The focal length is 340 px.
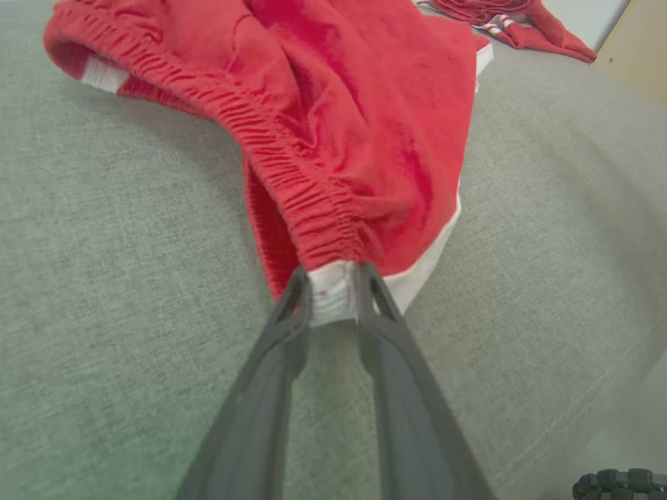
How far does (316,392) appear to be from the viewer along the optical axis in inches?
4.47

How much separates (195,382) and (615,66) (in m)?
1.501

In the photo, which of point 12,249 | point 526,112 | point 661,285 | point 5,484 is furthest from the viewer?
point 526,112

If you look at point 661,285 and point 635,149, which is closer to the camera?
point 661,285

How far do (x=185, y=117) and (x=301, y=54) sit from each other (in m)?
0.065

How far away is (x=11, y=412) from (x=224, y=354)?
60 mm

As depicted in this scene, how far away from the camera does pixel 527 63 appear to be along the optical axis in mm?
377

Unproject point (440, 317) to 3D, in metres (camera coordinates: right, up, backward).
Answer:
(0.045, -0.029, -0.143)

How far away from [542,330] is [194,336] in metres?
0.150

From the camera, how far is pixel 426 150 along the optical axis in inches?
6.33

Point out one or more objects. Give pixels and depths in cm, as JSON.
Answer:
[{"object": "red shorts", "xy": [372, 104], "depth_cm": 16.3}]

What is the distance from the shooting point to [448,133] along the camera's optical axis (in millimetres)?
187

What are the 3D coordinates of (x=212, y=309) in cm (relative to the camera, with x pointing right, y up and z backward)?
(-4.3, -2.1, -11.9)

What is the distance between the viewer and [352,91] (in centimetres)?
16.5

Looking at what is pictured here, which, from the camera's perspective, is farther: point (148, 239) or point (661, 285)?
point (661, 285)

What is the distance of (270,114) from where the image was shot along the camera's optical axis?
0.144m

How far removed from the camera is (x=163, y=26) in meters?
0.158

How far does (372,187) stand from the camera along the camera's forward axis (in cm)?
13.7
